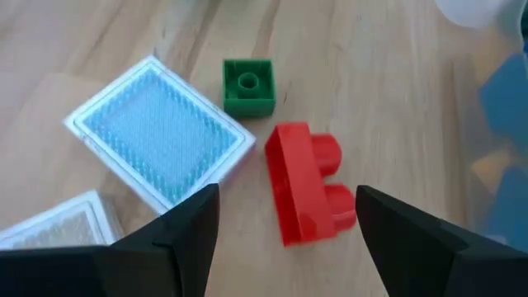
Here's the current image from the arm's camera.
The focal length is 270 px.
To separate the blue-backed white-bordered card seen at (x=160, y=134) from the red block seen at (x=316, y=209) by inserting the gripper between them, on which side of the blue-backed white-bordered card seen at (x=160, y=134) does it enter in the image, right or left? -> right
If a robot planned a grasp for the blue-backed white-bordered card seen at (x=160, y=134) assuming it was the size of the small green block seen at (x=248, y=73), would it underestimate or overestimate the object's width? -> underestimate
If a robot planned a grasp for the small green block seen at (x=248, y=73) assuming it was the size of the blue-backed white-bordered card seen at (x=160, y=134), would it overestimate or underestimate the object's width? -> overestimate
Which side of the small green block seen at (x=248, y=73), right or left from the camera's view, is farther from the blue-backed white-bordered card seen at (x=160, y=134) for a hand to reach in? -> right
